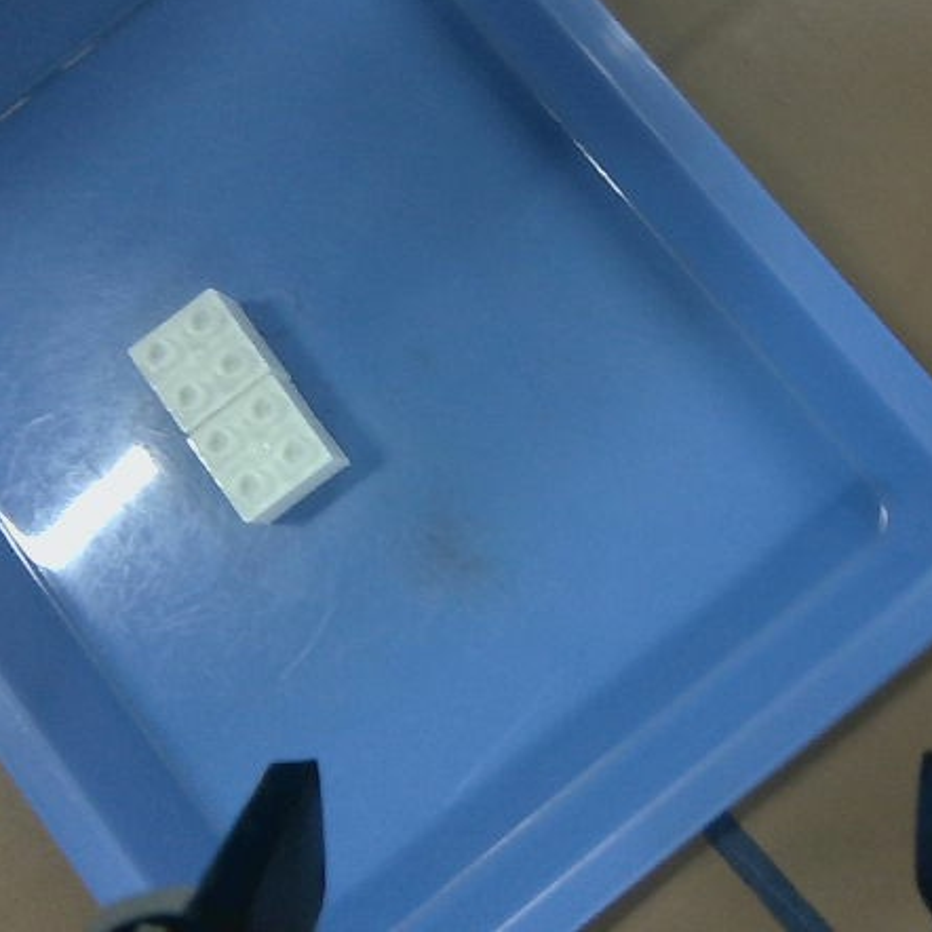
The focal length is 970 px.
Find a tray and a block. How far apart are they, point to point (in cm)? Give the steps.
Tray: pixel (656, 505), depth ≈ 29.4 cm
Block: pixel (268, 452), depth ≈ 28.6 cm
Gap across the image ≈ 11.6 cm
Depth gap = 29.4 − 28.6 = 0.8 cm
Straight-line distance = √(gap across the image² + depth gap²) = √(11.6² + 0.8²) = 11.6 cm
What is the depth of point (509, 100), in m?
0.312
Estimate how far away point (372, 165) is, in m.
0.314
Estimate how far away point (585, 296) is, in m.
0.303
